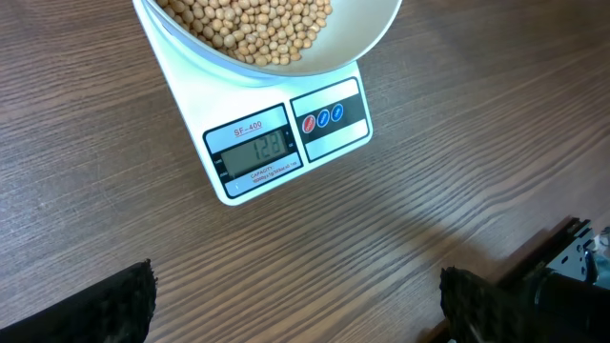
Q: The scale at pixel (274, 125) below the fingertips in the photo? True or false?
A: False.
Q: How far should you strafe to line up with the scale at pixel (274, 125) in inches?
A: Roughly 1.0 inches left.
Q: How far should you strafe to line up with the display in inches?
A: Roughly 1.7 inches left.
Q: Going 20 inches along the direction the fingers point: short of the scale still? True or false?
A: false
